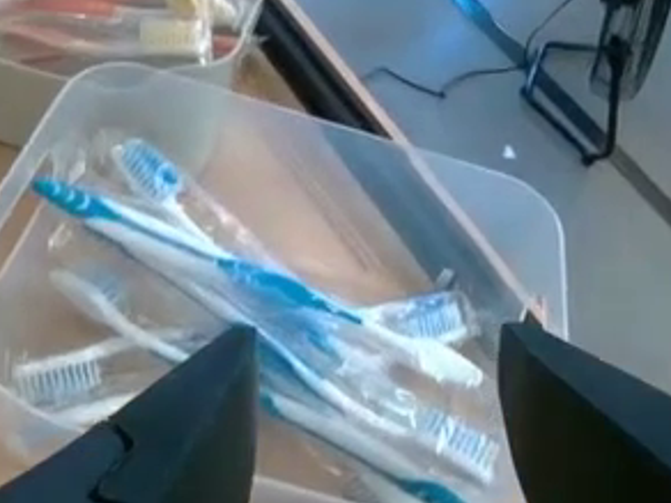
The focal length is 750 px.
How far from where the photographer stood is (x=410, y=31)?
1.978 metres

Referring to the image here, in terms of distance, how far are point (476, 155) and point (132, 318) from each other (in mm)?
1524

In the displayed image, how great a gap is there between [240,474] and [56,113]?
213mm

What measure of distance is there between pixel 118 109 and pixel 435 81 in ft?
5.435

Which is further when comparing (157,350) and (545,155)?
(545,155)

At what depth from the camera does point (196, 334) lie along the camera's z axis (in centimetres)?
28.2

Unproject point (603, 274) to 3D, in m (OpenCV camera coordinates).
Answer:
(0.568, 0.047, 1.601)

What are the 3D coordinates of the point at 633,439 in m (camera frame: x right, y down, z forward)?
(0.028, 0.018, 0.071)

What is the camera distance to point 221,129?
1.030 ft

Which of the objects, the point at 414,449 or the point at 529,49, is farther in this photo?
the point at 529,49

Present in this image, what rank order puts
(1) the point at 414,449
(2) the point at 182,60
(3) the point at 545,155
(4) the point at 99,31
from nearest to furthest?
(1) the point at 414,449 → (2) the point at 182,60 → (4) the point at 99,31 → (3) the point at 545,155

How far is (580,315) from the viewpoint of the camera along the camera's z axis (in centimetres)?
151.6

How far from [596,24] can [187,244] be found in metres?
2.185

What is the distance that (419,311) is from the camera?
32.3 cm

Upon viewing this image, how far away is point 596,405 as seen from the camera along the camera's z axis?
0.079 metres

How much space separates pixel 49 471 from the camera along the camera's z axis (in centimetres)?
6.4

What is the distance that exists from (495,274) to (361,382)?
0.083 meters

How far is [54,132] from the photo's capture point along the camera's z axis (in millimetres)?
269

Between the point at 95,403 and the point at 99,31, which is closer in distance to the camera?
the point at 95,403

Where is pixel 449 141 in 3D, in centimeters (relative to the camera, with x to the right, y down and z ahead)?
(26.4, -25.8, 173.8)

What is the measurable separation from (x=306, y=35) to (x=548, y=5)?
2.001m

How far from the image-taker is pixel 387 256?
0.351m

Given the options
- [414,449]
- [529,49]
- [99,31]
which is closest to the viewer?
[414,449]
